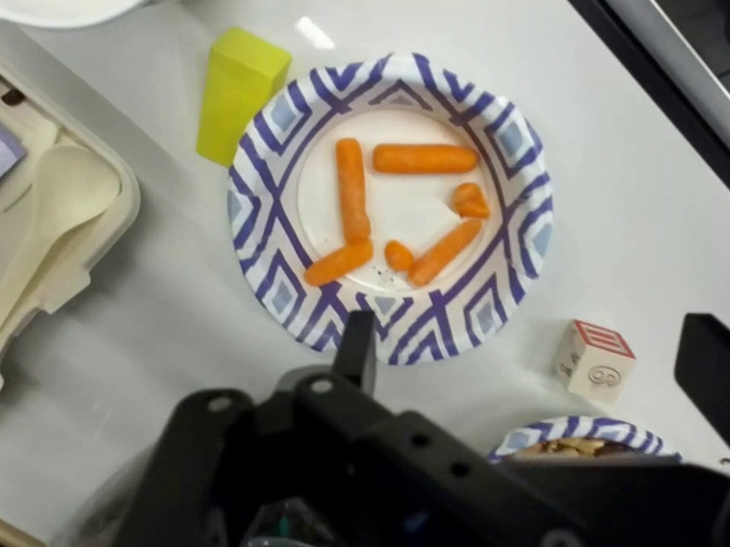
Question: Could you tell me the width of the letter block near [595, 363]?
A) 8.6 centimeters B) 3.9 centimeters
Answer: B

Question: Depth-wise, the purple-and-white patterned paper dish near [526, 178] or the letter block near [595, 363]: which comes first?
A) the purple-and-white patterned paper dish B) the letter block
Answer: A

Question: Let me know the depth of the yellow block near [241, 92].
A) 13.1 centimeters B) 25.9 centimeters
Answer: B

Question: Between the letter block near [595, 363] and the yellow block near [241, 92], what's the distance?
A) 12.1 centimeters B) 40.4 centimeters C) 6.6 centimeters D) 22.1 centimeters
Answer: D

